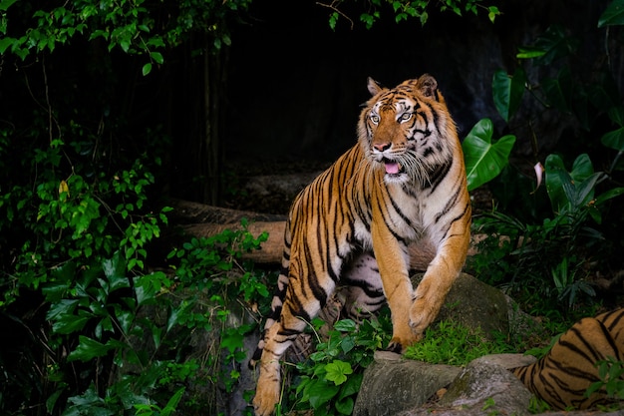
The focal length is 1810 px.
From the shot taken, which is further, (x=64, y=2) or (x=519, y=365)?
(x=64, y=2)

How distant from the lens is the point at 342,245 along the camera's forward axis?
1051 cm

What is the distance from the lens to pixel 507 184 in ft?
43.2

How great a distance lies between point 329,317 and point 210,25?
2.16 metres

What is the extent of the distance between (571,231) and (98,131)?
3702 millimetres

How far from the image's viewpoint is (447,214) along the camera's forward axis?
9375 mm

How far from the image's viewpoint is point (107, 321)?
12.3 metres

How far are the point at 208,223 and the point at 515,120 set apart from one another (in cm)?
621

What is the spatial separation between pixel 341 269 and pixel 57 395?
3.18 meters

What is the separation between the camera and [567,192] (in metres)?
12.1

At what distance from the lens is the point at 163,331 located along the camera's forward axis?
40.6 ft

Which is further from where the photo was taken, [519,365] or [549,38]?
[549,38]

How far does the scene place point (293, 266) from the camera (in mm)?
10906

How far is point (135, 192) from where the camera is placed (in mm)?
13469

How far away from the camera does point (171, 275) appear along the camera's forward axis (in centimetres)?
1342

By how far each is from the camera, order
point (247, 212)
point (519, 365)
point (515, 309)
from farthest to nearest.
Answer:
point (247, 212) > point (515, 309) > point (519, 365)

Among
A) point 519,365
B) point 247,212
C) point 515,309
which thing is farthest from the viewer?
point 247,212

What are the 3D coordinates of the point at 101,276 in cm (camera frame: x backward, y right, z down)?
(-1344, -157, 51)

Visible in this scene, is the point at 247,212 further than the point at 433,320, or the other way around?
the point at 247,212

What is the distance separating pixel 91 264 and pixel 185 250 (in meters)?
1.44

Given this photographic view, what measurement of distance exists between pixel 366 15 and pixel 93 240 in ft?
10.4

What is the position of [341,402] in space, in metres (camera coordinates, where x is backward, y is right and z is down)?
(-9.91, 0.16, 1.07)

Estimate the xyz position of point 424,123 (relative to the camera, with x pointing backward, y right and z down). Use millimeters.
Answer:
(-9148, 568, -429)
